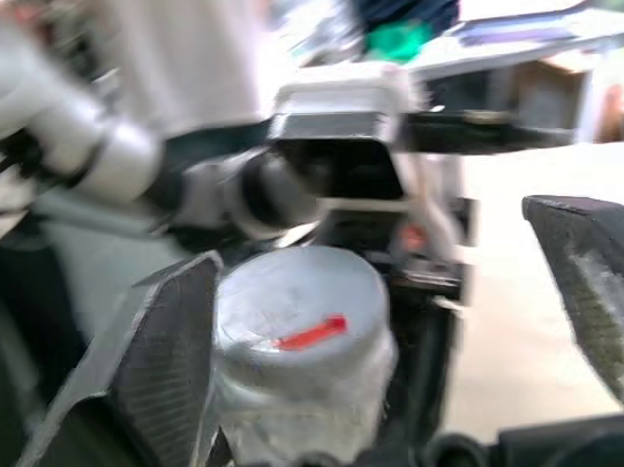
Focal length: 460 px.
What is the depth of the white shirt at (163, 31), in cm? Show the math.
Real size ≈ 33.4 cm
Edge pixels: (105, 44), (263, 10)
Size in the image = √((263 − 105)² + (44 − 10)²) = 162 px
Depth = focal length × real size ÷ size in the image = 460 × 33.4 ÷ 162 = 94.8 cm
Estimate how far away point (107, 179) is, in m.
0.28
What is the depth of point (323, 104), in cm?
14.1
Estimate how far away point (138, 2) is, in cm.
92.3
